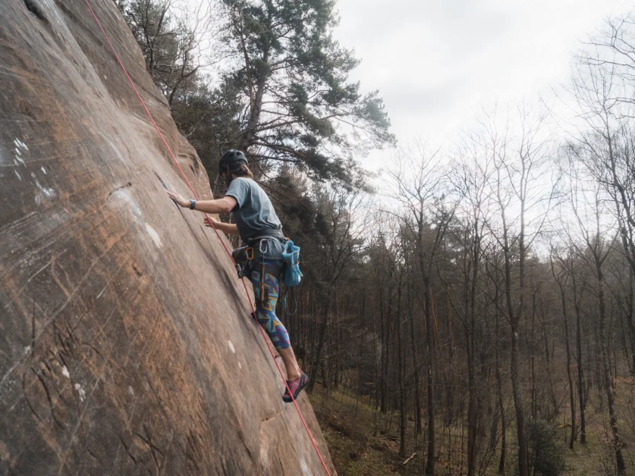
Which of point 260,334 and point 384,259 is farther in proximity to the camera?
point 384,259

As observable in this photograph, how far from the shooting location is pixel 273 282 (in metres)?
3.61

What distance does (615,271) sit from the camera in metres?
22.0

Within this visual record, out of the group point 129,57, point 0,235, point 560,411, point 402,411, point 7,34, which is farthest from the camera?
point 560,411

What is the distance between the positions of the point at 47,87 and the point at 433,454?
48.6 feet

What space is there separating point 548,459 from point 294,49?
55.5 ft

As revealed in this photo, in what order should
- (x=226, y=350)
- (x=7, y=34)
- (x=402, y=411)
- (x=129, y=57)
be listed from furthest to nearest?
(x=402, y=411), (x=129, y=57), (x=226, y=350), (x=7, y=34)

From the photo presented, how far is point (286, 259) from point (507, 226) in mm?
10641

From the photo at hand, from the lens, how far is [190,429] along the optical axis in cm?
191

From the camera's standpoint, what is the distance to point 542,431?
13.4 meters

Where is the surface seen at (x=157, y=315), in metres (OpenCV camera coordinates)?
(-0.82, 0.40, 1.99)

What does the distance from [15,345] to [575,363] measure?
31.4m

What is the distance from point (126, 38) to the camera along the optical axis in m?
5.49

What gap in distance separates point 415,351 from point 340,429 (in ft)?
15.0

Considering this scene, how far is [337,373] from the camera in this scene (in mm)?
24096

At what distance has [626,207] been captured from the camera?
1200cm

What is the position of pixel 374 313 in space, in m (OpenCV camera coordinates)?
(4.05, 5.38, 27.13)

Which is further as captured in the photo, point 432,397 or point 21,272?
point 432,397

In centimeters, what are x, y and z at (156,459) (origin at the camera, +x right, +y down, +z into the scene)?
(-69, 95, 166)

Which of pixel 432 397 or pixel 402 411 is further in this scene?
pixel 402 411

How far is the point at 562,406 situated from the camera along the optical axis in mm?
22457

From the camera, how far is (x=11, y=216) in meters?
1.47

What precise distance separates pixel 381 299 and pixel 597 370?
1326 centimetres
